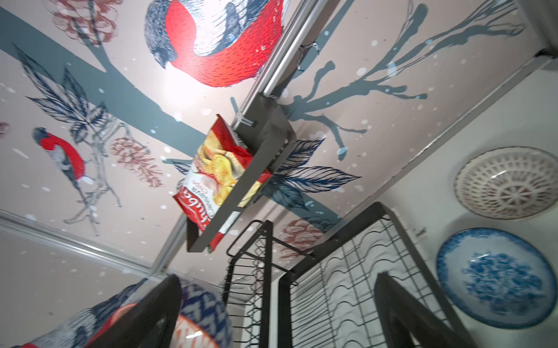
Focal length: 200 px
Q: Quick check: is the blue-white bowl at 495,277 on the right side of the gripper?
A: yes
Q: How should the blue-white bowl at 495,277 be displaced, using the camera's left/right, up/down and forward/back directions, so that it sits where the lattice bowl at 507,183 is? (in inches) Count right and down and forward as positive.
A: +2.1, -5.0, +1.2
